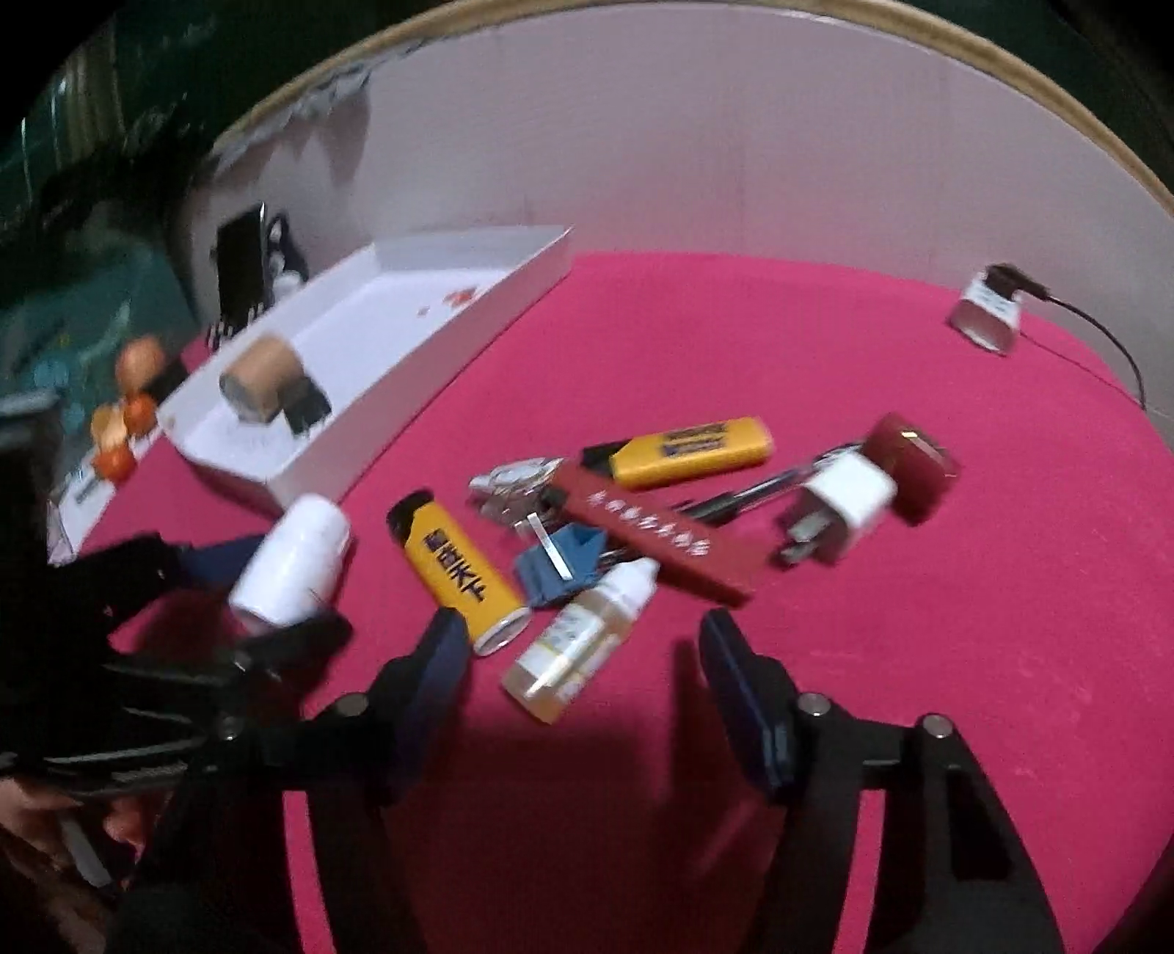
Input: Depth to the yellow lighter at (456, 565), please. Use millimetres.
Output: Roughly 155 millimetres from the viewpoint.
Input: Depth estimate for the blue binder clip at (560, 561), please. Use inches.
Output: 5.8 inches, roughly.
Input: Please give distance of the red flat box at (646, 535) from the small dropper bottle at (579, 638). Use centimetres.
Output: Approximately 4.1 centimetres.
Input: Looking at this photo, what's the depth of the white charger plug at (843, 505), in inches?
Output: 5.2 inches or so.
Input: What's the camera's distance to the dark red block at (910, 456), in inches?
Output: It's roughly 5.6 inches from the lens.
